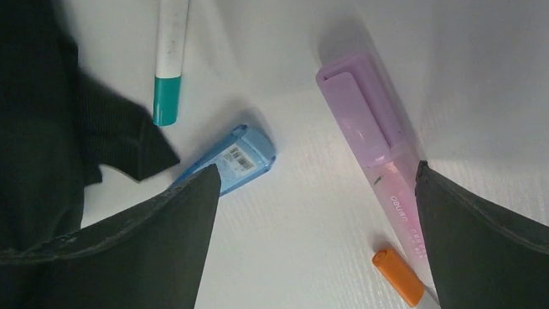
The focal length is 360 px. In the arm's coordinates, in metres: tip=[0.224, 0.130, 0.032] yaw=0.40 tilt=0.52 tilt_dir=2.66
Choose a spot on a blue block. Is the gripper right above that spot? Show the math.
Blue block: at (235, 159)
Spot straight below the gripper: (336, 142)
Gap right in the picture ~ -0.049 m
Gap up in the picture ~ -0.012 m
Picture right, in the arm's axes = (cos(yaw), sin(yaw)) = (cos(0.40), sin(0.40)) = (0.921, 0.389)
Picture up, in the arm's axes = (-sin(yaw), cos(yaw)) = (-0.389, 0.921)
Move = gap right * picture right + gap up * picture up = -0.049 * (0.921, 0.389) + (-0.012) * (-0.389, 0.921) = (-0.040, -0.030) m
Target = tip + move = (0.224, 0.130) + (-0.040, -0.030) = (0.184, 0.100) m
Distance to move = sqrt((-0.040)**2 + (-0.030)**2) = 0.050 m
Lined up (within 0.02 m)? 0.050 >= 0.02, so no
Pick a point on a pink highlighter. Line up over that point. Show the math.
Pink highlighter: at (377, 140)
Spot straight below the gripper: (336, 142)
Gap right in the picture ~ 0.021 m
Gap up in the picture ~ 0.011 m
Picture right, in the arm's axes = (cos(yaw), sin(yaw)) = (cos(0.40), sin(0.40)) = (0.921, 0.389)
Picture up, in the arm's axes = (-sin(yaw), cos(yaw)) = (-0.389, 0.921)
Move = gap right * picture right + gap up * picture up = 0.021 * (0.921, 0.389) + 0.011 * (-0.389, 0.921) = (0.015, 0.018) m
Target = tip + move = (0.224, 0.130) + (0.015, 0.018) = (0.239, 0.148) m
Distance to move = sqrt(0.015**2 + 0.018**2) = 0.023 m
Lined up to begin with (within 0.02 m)? 0.023 >= 0.02, so no
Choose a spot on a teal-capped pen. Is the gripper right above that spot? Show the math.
Teal-capped pen: at (168, 31)
Spot straight below the gripper: (336, 142)
Gap right in the picture ~ -0.083 m
Gap up in the picture ~ 0.047 m
Picture right, in the arm's axes = (cos(yaw), sin(yaw)) = (cos(0.40), sin(0.40)) = (0.921, 0.389)
Picture up, in the arm's axes = (-sin(yaw), cos(yaw)) = (-0.389, 0.921)
Move = gap right * picture right + gap up * picture up = -0.083 * (0.921, 0.389) + 0.047 * (-0.389, 0.921) = (-0.095, 0.011) m
Target = tip + move = (0.224, 0.130) + (-0.095, 0.011) = (0.129, 0.141) m
Distance to move = sqrt((-0.095)**2 + 0.011**2) = 0.096 m
Lined up (within 0.02 m)? 0.096 >= 0.02, so no
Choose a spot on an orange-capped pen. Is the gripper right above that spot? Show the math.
Orange-capped pen: at (402, 278)
Spot straight below the gripper: (336, 142)
Gap right in the picture ~ 0.039 m
Gap up in the picture ~ -0.071 m
Picture right, in the arm's axes = (cos(yaw), sin(yaw)) = (cos(0.40), sin(0.40)) = (0.921, 0.389)
Picture up, in the arm's axes = (-sin(yaw), cos(yaw)) = (-0.389, 0.921)
Move = gap right * picture right + gap up * picture up = 0.039 * (0.921, 0.389) + (-0.071) * (-0.389, 0.921) = (0.064, -0.050) m
Target = tip + move = (0.224, 0.130) + (0.064, -0.050) = (0.288, 0.080) m
Distance to move = sqrt(0.064**2 + (-0.050)**2) = 0.081 m
Lined up (within 0.02 m)? 0.081 >= 0.02, so no
